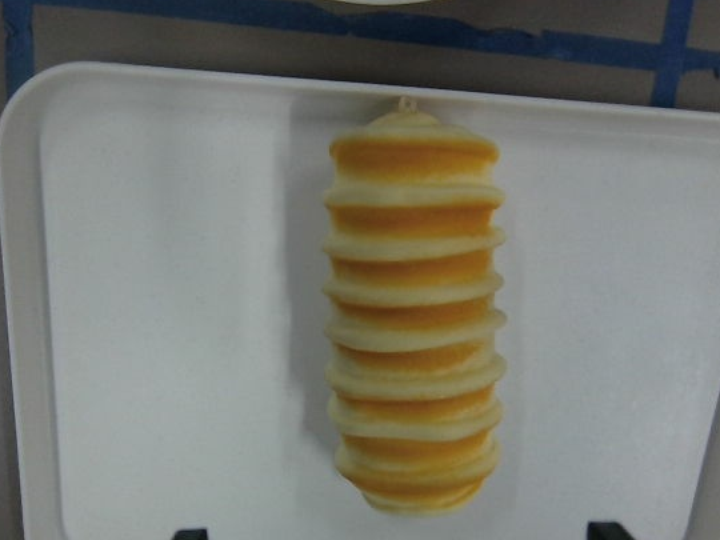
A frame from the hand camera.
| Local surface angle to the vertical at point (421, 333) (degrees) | 73 |
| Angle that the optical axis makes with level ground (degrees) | 78 |
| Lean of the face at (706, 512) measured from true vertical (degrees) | 62 |
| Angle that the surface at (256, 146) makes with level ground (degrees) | 1 |
